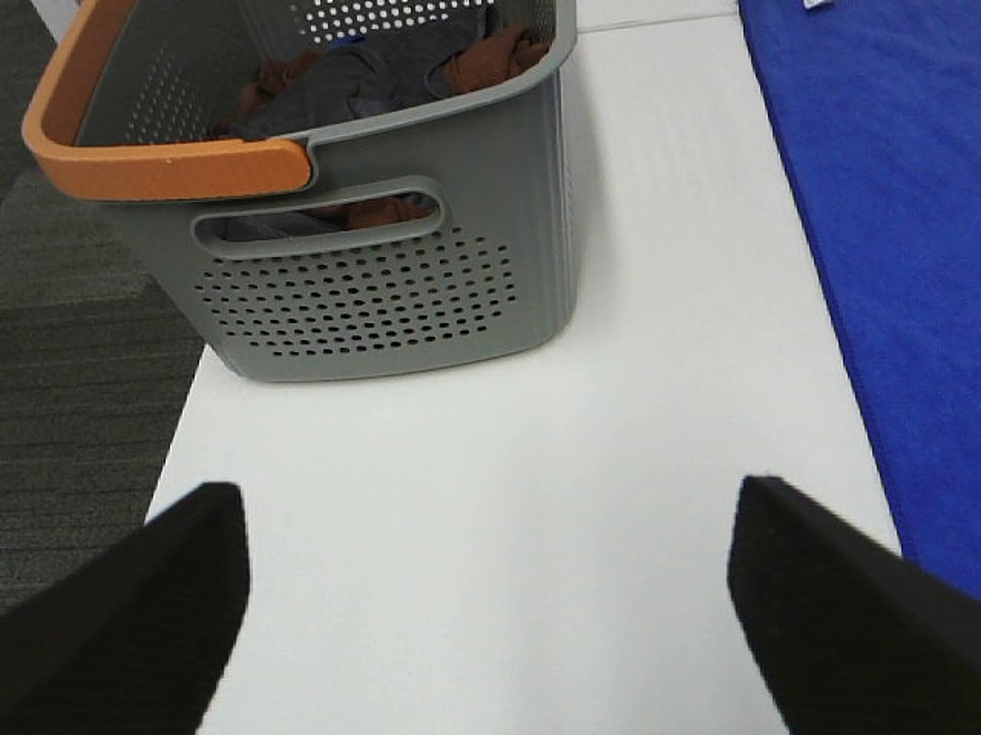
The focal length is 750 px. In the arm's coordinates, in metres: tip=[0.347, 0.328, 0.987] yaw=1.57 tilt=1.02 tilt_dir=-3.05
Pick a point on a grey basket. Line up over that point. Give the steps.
Grey basket: pixel (382, 291)
Where the gripper would land: below the image
Gap right in the image ≈ -0.079 m
Gap up in the image ≈ 0.214 m
Image right, in the arm's axes = (cos(yaw), sin(yaw)) = (cos(1.57), sin(1.57)) = (0.001, 1.000)
Image up, in the arm's axes = (-sin(yaw), cos(yaw)) = (-1.000, 0.001)
Move = gap right × image right + gap up × image up = -0.079 × (0.001, 1.000) + 0.214 × (-1.000, 0.001) = (-0.214, -0.079) m
New position = tip + move = (0.347, 0.328) + (-0.214, -0.079) = (0.133, 0.249) m
Length of the move = √((-0.214)² + (-0.079)²) = 0.228 m
Lined up already (within 0.02 m)? 0.228 ≥ 0.02, so no
